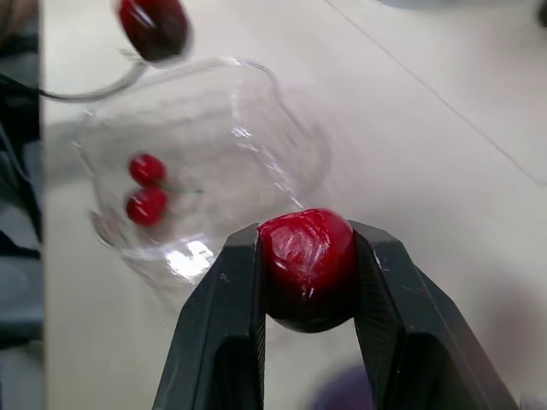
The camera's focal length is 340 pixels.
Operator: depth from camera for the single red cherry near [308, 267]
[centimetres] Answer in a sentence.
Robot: Seen from the camera, the single red cherry near [308, 267] lies at a depth of 7.8 centimetres.
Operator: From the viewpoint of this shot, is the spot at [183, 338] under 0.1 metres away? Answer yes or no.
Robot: yes
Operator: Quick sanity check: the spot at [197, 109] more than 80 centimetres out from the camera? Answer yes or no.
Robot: no
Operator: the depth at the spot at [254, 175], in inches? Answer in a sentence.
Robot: Seen from the camera, the spot at [254, 175] lies at a depth of 11.4 inches.
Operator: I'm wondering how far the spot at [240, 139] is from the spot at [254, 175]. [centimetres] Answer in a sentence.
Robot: The distance of the spot at [254, 175] from the spot at [240, 139] is about 4.7 centimetres.
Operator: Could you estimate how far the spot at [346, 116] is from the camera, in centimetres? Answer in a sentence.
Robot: In camera coordinates, the spot at [346, 116] has a depth of 31.9 centimetres.
